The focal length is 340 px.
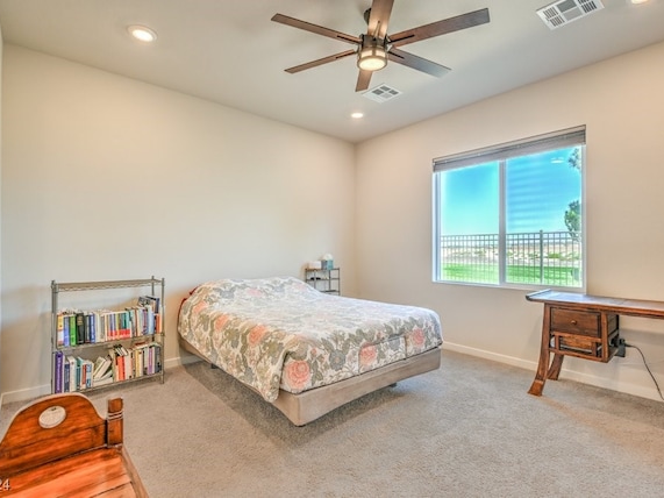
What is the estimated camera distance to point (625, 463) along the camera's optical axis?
1973mm

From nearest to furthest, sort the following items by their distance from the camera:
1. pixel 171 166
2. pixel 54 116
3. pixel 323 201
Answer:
1. pixel 54 116
2. pixel 171 166
3. pixel 323 201

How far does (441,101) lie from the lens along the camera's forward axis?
12.5 feet

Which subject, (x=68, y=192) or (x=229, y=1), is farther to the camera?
(x=68, y=192)

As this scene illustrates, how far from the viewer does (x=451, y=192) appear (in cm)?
422

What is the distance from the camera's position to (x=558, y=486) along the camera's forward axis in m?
1.77

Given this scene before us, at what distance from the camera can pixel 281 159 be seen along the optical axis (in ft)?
14.3

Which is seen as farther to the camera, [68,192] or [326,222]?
[326,222]

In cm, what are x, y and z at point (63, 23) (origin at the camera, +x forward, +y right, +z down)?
(240, -195, -163)

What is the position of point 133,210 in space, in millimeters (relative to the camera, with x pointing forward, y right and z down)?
(3187, -1896, -370)

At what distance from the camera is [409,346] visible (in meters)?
2.73

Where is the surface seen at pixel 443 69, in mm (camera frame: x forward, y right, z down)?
(2539, 805, -1304)

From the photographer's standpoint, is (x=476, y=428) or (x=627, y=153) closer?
(x=476, y=428)

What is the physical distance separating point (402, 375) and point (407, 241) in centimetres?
217

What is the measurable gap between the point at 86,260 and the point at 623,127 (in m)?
4.68

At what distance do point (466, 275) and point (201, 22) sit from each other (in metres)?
3.55

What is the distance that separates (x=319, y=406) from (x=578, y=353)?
6.64 feet

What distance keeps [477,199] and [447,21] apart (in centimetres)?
238

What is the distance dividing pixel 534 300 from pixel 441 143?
7.06 feet

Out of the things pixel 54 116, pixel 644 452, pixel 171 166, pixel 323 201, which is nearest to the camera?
pixel 644 452

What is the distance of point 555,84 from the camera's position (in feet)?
10.8

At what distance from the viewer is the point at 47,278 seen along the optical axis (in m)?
2.72

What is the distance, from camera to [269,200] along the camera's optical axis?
420cm
